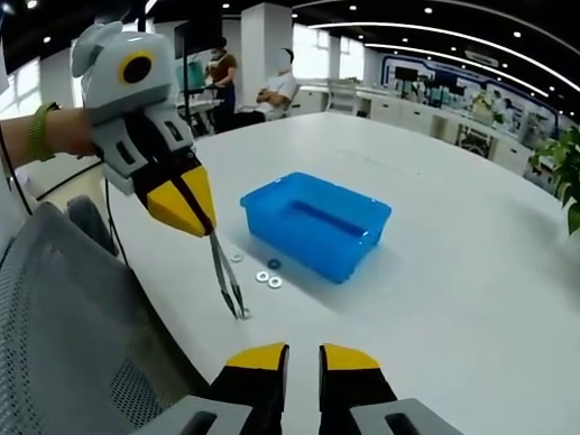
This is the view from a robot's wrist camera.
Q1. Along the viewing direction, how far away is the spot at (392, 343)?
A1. about 7.5 inches

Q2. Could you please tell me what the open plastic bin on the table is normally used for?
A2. Holding or storing small items

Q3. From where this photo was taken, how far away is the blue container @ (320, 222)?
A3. about 13.6 inches

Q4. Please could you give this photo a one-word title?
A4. Gripping

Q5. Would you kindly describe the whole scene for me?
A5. A hand-held gripper with yellow fingertips reaches over a large white surface, near some small rings and an open bin. Another pair of yellow and black gripper fingers shows at the bottom edge. Behind them is a bright office or lab with people, desks and equipment.

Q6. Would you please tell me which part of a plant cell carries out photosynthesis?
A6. The chloroplast

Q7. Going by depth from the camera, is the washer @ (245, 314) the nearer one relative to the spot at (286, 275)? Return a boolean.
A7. true

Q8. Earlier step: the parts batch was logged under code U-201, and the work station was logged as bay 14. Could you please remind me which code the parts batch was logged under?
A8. The parts batch was logged under code U-201.

